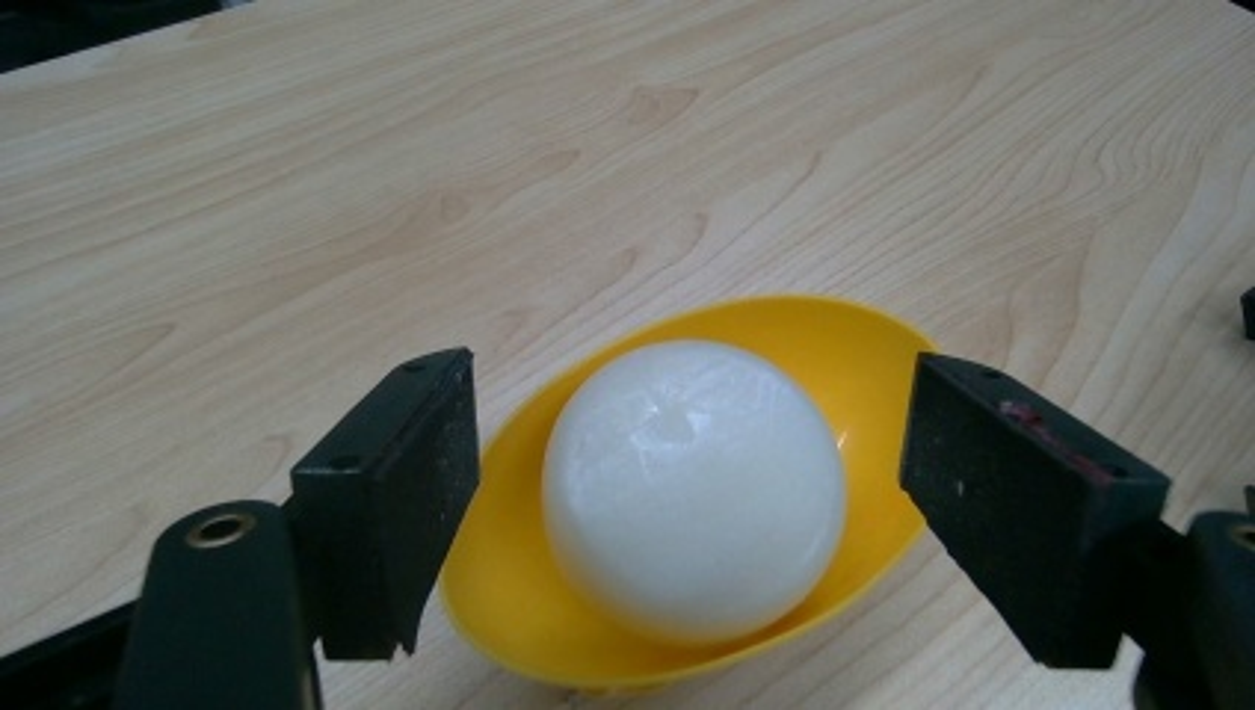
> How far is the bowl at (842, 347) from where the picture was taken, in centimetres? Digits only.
16.7
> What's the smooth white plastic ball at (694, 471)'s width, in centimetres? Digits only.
6.3
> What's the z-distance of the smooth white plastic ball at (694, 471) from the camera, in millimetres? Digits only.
129
